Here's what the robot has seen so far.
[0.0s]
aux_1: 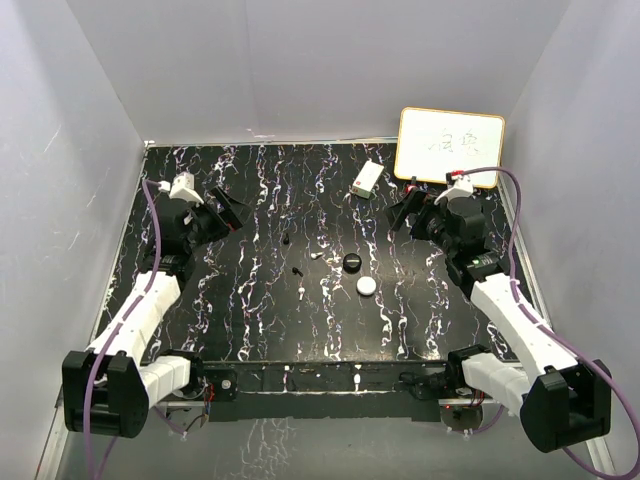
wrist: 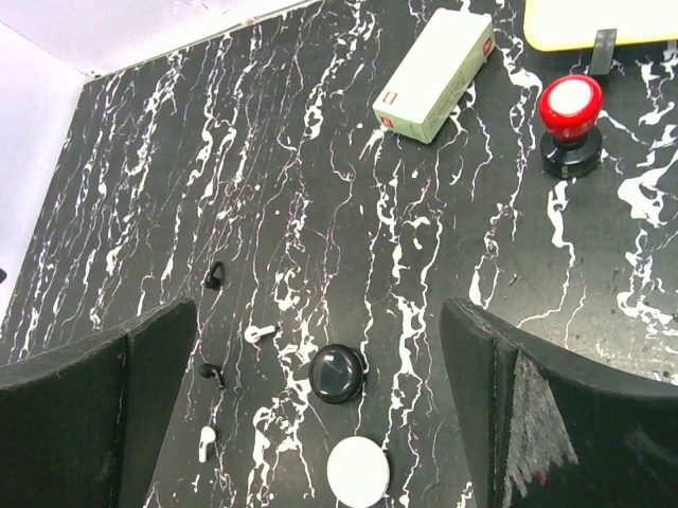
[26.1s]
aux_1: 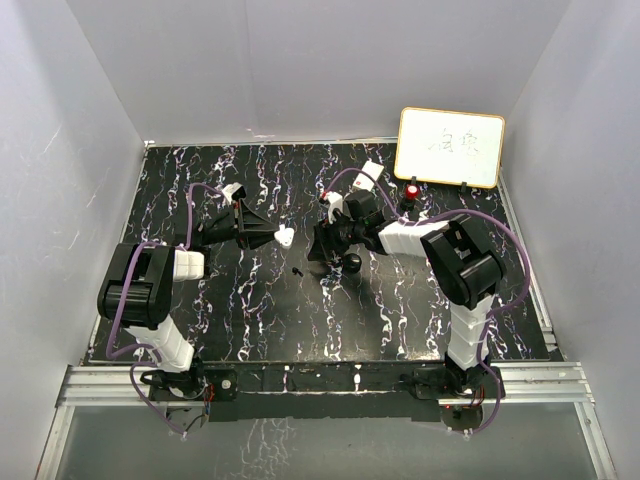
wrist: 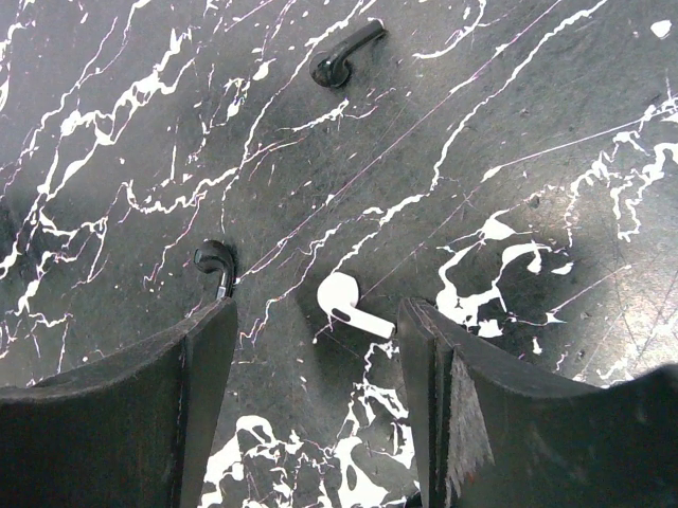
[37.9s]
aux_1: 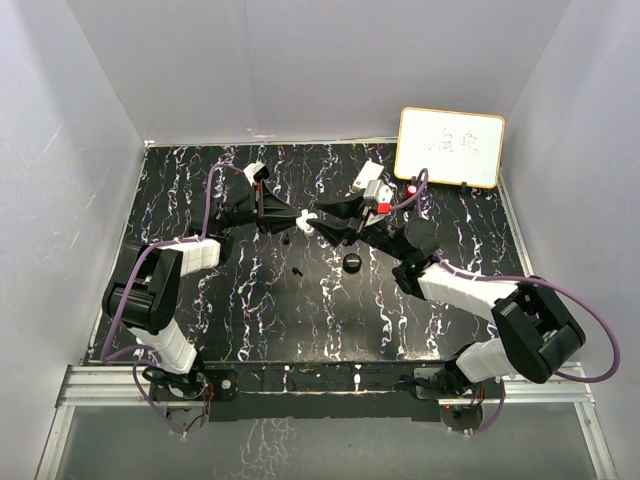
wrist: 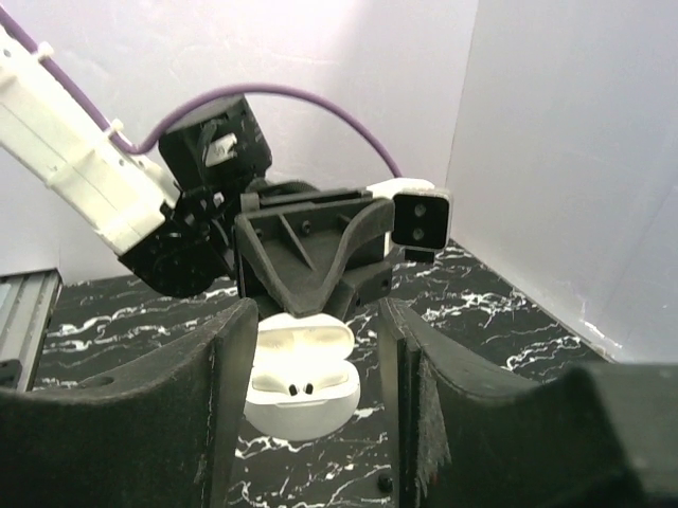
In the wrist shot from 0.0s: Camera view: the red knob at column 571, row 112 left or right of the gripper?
Should be right.

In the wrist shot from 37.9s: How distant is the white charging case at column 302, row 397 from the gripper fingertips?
The white charging case at column 302, row 397 is 4.1 cm away.

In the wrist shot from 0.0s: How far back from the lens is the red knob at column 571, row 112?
The depth is 25.4 cm.

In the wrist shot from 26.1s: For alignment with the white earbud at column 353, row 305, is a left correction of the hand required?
No.

